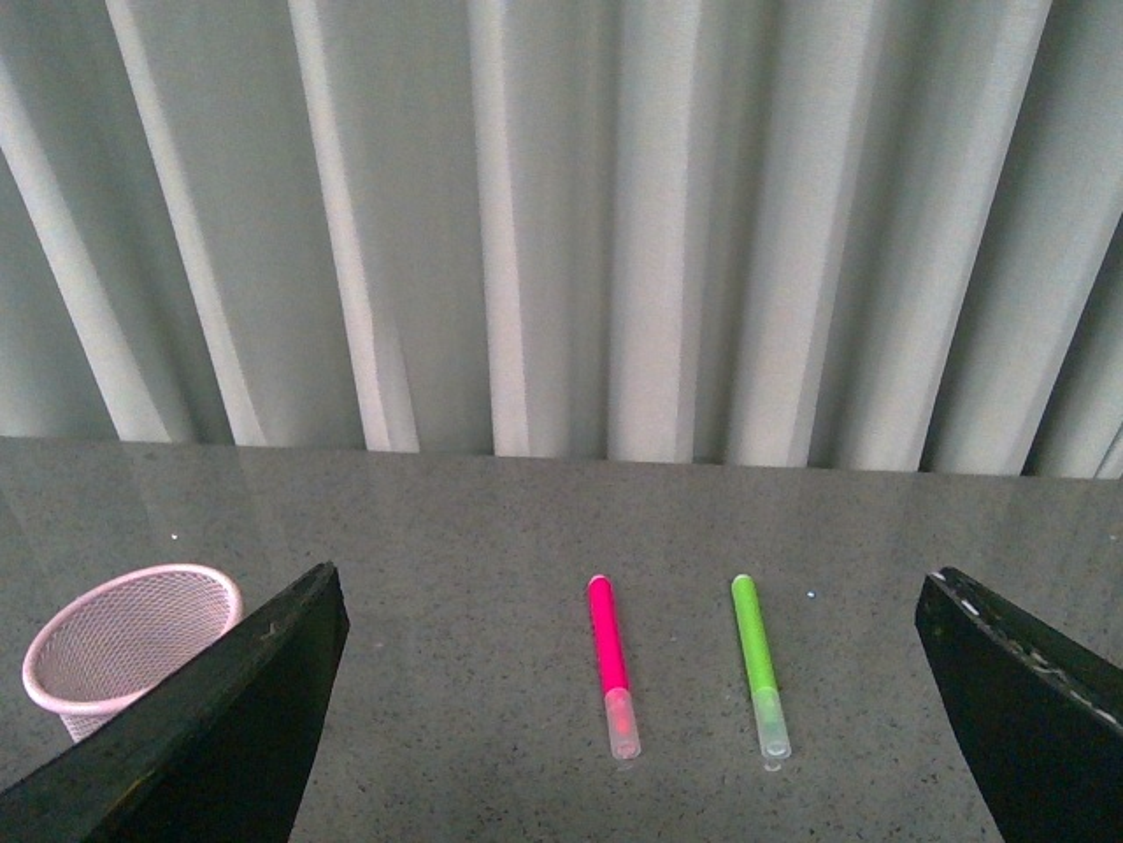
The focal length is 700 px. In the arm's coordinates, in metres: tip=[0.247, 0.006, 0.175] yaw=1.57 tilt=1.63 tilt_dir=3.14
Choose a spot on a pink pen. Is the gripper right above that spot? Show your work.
Pink pen: pixel (613, 657)
Where the gripper would land: below the picture
Gap right in the picture ≈ 0.015 m
Gap up in the picture ≈ 0.237 m
Picture right, in the arm's axes = (cos(yaw), sin(yaw)) = (cos(1.57), sin(1.57)) = (0.001, 1.000)
Picture up, in the arm's axes = (-sin(yaw), cos(yaw)) = (-1.000, 0.001)
Move = gap right × picture right + gap up × picture up = 0.015 × (0.001, 1.000) + 0.237 × (-1.000, 0.001) = (-0.237, 0.015) m
Target = tip + move = (0.247, 0.006) + (-0.237, 0.015) = (0.010, 0.021) m
Length of the move = √((-0.237)² + 0.015²) = 0.237 m
Lined up (within 0.02 m)? 0.237 ≥ 0.02, so no
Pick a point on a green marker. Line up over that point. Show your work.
Green marker: pixel (755, 657)
Where the gripper would land: below the picture
Gap right in the picture ≈ 0.102 m
Gap up in the picture ≈ 0.237 m
Picture right, in the arm's axes = (cos(yaw), sin(yaw)) = (cos(1.57), sin(1.57)) = (0.001, 1.000)
Picture up, in the arm's axes = (-sin(yaw), cos(yaw)) = (-1.000, 0.001)
Move = gap right × picture right + gap up × picture up = 0.102 × (0.001, 1.000) + 0.237 × (-1.000, 0.001) = (-0.237, 0.102) m
Target = tip + move = (0.247, 0.006) + (-0.237, 0.102) = (0.010, 0.108) m
Length of the move = √((-0.237)² + 0.102²) = 0.258 m
Lined up already (within 0.02 m)? 0.258 ≥ 0.02, so no
